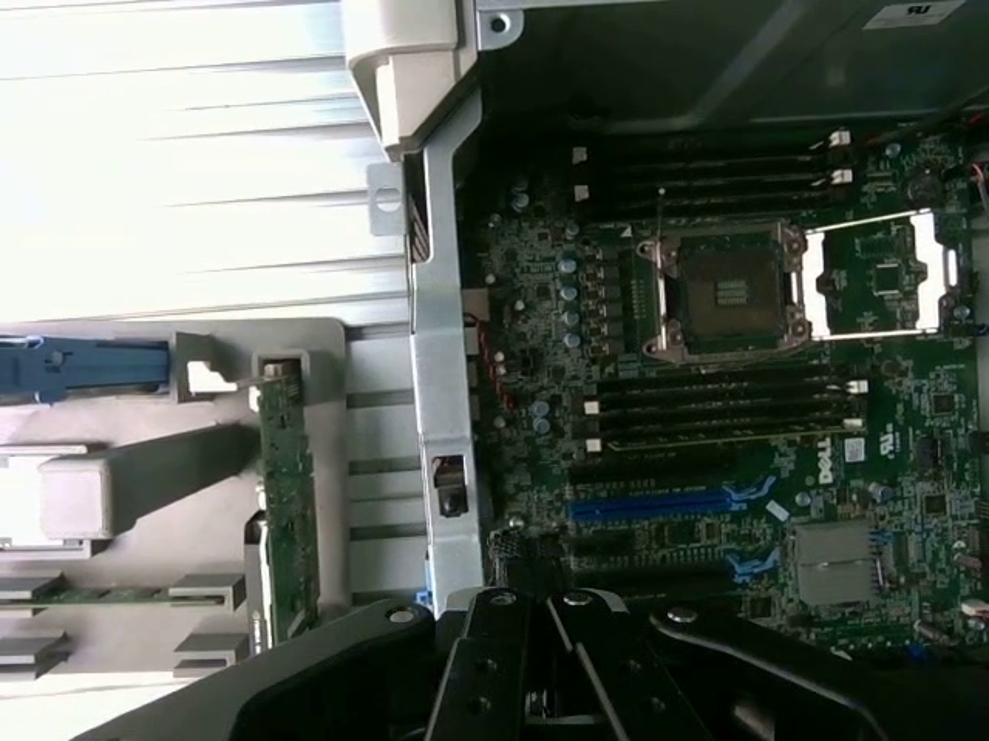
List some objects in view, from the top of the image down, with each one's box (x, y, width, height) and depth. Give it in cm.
- metal computer case: [383, 0, 606, 611], 26.0 cm
- green circuit board: [461, 130, 526, 521], 34.2 cm
- blue plastic part: [0, 337, 170, 66], 22.4 cm
- green circuit board: [258, 360, 62, 285], 30.4 cm
- blue plastic part: [569, 477, 207, 46], 34.5 cm
- blue plastic part: [726, 548, 54, 36], 33.7 cm
- gray plastic block: [168, 573, 78, 40], 33.5 cm
- green circuit board: [0, 582, 224, 31], 34.3 cm
- gray plastic block: [173, 633, 76, 45], 33.6 cm

